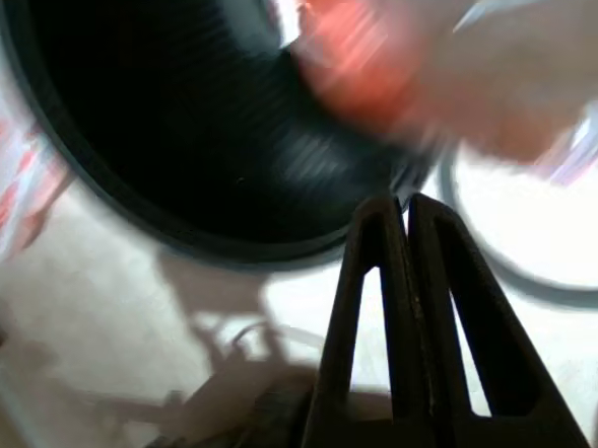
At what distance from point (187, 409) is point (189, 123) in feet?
1.907

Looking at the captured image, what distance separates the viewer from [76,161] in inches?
16.24

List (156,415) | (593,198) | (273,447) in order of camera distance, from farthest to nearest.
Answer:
(156,415) → (273,447) → (593,198)

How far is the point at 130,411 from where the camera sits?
100.5 cm

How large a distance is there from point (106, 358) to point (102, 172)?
610mm

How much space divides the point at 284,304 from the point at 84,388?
42.4 centimetres

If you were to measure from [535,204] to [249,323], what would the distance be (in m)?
0.395

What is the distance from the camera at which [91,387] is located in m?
1.018

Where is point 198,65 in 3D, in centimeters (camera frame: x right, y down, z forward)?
(-7.3, -11.7, 49.3)

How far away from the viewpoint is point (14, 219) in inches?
31.60

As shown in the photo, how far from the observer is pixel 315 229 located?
17.12 inches

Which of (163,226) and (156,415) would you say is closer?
(163,226)

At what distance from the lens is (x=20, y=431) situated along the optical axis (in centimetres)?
117.1

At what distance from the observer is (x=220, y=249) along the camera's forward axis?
422 millimetres

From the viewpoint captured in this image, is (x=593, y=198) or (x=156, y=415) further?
(x=156, y=415)

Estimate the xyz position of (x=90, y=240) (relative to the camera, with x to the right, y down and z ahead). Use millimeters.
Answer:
(-261, 21, 851)

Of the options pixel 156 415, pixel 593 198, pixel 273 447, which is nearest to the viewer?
pixel 593 198

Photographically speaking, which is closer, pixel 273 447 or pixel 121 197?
pixel 121 197

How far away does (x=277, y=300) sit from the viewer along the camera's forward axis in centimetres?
78.6

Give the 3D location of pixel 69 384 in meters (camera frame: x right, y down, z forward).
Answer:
(-0.353, 0.249, 1.038)

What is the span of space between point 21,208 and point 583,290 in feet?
2.048

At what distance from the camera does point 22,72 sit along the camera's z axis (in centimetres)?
39.2

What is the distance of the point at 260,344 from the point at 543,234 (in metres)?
0.391
